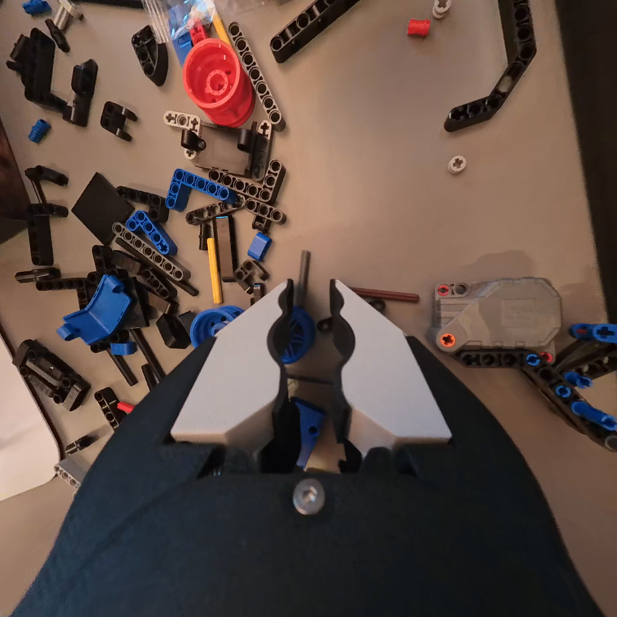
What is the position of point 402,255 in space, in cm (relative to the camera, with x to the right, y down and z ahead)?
(5.2, -2.9, 14.5)

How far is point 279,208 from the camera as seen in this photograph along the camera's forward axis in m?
0.155

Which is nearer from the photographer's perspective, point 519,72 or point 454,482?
point 454,482

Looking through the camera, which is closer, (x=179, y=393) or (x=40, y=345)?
(x=179, y=393)

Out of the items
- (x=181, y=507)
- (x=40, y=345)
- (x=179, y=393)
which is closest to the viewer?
(x=181, y=507)

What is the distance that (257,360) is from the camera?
84mm

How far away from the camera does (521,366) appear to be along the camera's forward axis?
0.369ft

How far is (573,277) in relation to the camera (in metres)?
0.131

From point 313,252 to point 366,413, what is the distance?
0.106 meters

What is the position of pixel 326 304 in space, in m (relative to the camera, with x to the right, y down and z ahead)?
(0.011, -0.003, 0.156)

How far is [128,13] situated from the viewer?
0.156 m

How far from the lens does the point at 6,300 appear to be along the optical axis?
0.648 feet

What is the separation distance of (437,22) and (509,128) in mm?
62

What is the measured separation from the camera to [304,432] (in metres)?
0.160

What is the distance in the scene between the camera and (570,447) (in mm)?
140

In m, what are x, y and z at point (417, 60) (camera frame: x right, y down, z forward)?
(0.054, -0.123, 0.133)

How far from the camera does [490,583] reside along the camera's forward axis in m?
0.039

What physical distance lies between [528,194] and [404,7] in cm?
11.0

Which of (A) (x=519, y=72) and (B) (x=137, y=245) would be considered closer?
(A) (x=519, y=72)

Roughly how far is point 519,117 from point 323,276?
12.1 cm

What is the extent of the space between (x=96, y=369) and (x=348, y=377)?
0.199 m

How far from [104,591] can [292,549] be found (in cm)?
2.8

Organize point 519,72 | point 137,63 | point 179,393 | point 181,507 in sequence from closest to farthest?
1. point 181,507
2. point 179,393
3. point 519,72
4. point 137,63
